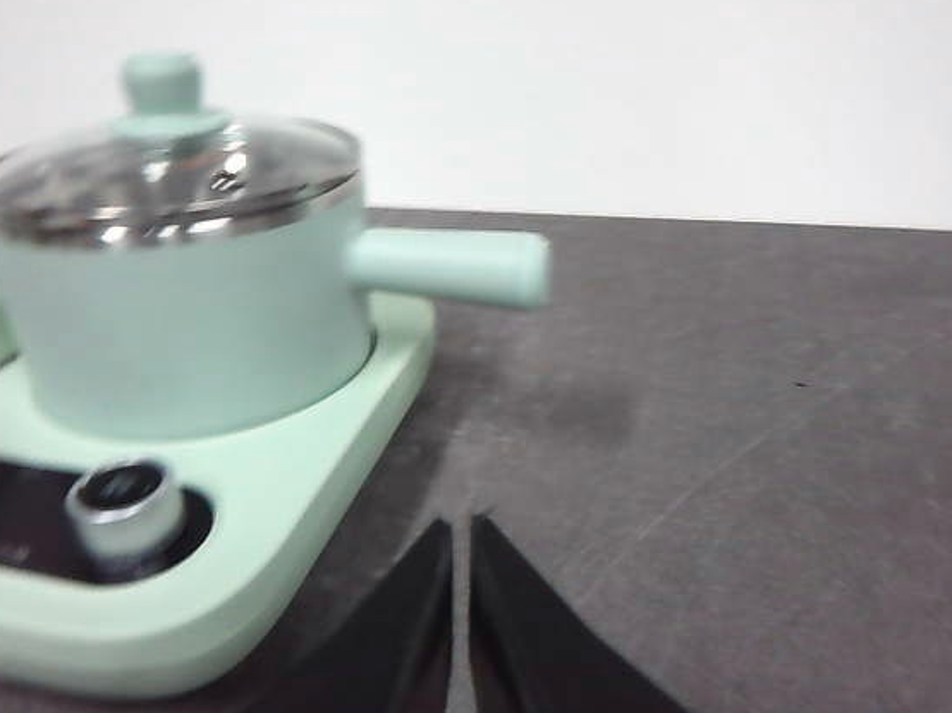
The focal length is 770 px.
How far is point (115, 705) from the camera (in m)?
0.26
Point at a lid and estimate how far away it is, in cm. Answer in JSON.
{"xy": [174, 172], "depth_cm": 29.2}
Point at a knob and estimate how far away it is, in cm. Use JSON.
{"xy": [124, 507], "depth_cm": 24.1}
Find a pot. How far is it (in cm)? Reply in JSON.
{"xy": [186, 253], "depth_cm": 27.4}
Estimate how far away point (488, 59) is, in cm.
68.3
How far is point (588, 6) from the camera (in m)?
0.64
